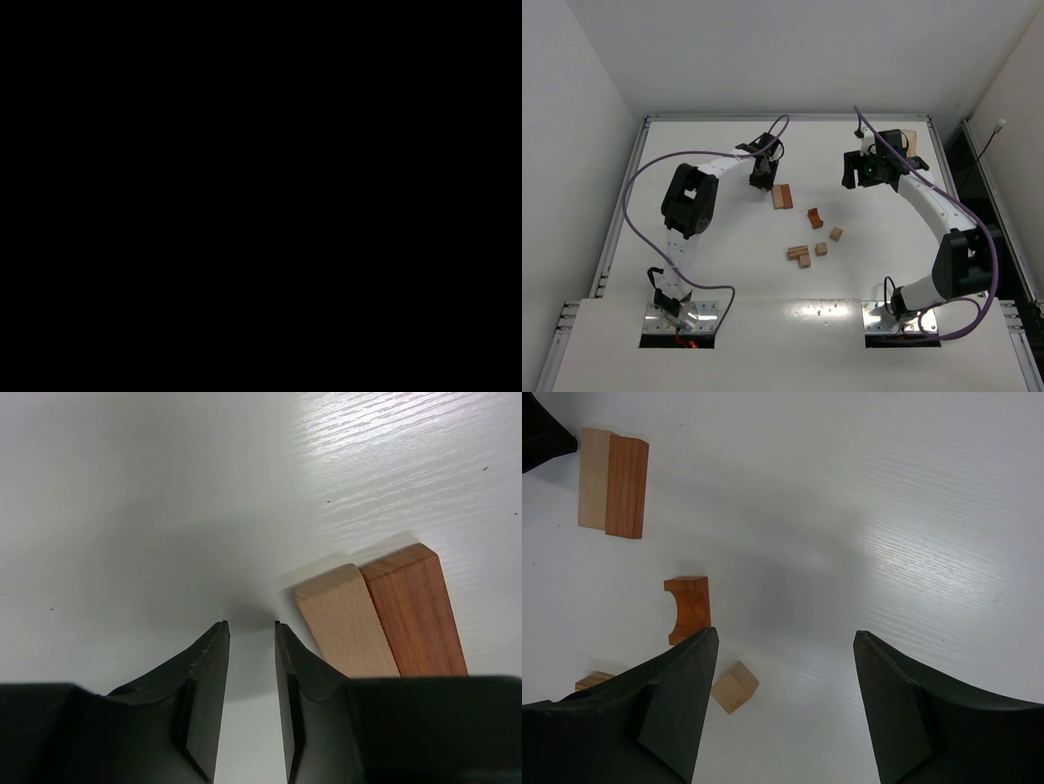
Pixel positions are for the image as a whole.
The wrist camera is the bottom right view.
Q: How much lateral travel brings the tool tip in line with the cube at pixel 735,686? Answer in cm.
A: It's 4.5 centimetres left.
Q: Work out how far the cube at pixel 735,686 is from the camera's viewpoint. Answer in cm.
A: Close to 28.6 centimetres.
